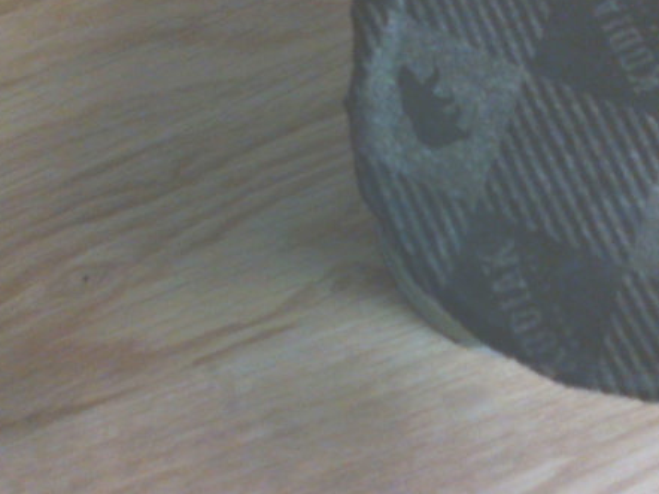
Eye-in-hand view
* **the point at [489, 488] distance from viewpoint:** 215 mm
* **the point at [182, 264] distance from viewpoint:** 223 mm
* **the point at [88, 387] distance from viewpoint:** 218 mm
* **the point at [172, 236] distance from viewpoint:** 224 mm
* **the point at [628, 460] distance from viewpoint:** 216 mm
